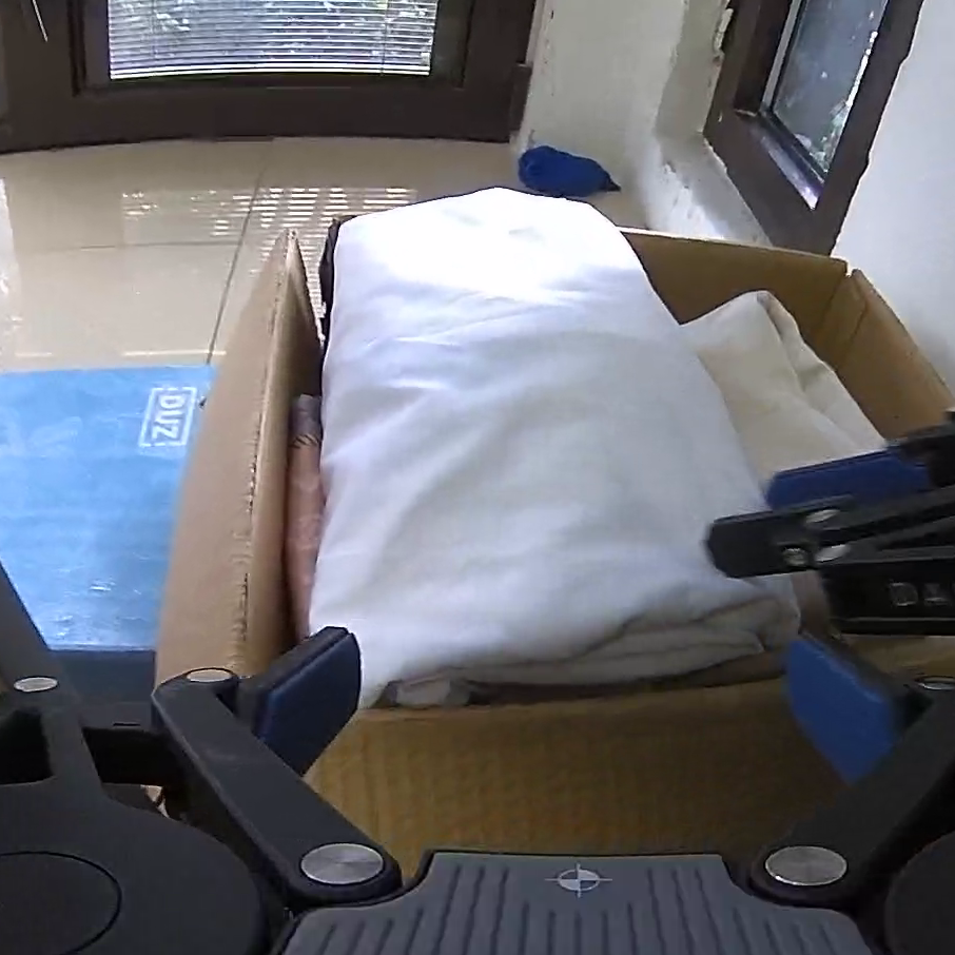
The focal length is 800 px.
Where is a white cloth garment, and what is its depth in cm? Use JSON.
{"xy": [531, 448], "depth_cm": 22.8}
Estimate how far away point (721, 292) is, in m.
0.42
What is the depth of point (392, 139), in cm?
97.3
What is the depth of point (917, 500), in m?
0.16
